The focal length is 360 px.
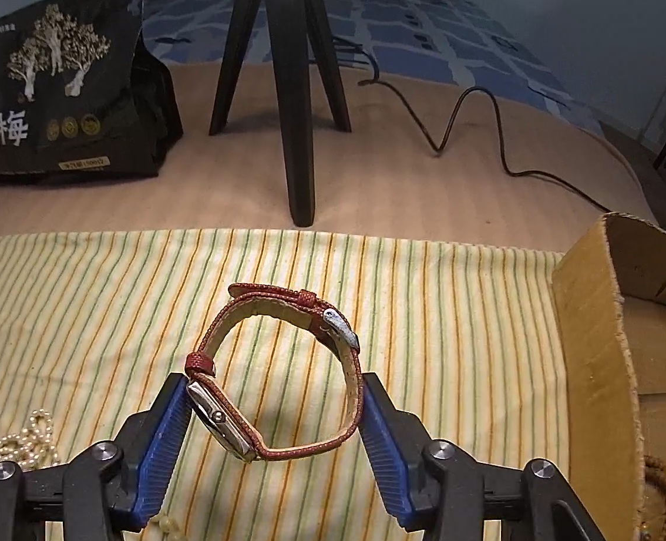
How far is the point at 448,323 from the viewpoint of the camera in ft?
0.61

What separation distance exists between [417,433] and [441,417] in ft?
0.26

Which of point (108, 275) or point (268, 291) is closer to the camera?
point (268, 291)

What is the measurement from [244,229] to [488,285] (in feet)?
0.49

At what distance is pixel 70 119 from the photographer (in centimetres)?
18.7

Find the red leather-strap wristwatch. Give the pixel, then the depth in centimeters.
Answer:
(281, 373), 16.1 centimeters

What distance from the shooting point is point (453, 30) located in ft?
2.04

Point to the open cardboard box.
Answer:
[592, 367]

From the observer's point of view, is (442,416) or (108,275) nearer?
(442,416)

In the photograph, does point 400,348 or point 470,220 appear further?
point 470,220

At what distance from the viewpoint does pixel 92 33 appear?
0.530 feet

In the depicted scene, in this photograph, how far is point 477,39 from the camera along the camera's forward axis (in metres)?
0.61

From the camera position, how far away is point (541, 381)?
0.555 feet

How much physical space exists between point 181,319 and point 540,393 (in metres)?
0.20

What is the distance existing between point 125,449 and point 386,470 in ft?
0.21

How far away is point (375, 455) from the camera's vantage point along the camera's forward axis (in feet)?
0.30

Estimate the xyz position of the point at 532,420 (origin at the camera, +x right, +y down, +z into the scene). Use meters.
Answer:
(0.107, 0.075, 0.156)

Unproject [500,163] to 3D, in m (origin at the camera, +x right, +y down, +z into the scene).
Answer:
(0.152, -0.094, 0.288)

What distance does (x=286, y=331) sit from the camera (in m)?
0.17
